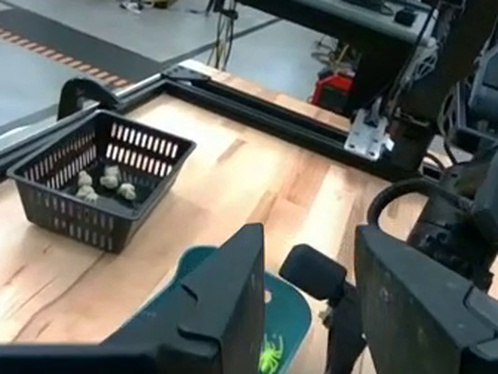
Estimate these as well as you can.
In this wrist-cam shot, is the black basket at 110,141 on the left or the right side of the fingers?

Hmm, left.

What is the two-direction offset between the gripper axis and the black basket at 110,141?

It's 18.0 cm left and 9.9 cm down in the gripper's frame.

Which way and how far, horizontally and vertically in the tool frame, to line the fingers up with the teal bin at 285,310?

In the gripper frame, pointing the fingers straight at the teal bin at 285,310 calls for a shift of 0.1 cm right and 16.0 cm down.

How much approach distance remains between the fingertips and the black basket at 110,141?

39.0 cm from the fingertips.

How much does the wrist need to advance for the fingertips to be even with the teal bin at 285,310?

Estimated 18.7 cm.

